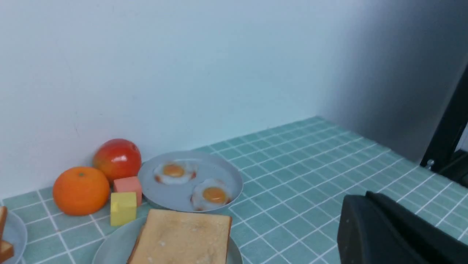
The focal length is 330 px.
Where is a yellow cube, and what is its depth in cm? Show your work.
Location: (122, 199)
Edges: (110, 209), (136, 209)
Apparent size = 136 − 110 = 26 px
Real size ≈ 3.7 cm
Distance = focal length × real size ÷ apparent size = 330 × 3.7 ÷ 26 = 47.0 cm
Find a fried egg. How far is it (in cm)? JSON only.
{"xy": [210, 197], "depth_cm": 57.2}
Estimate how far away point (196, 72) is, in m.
0.641
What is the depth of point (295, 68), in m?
0.833
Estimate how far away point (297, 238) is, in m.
0.551
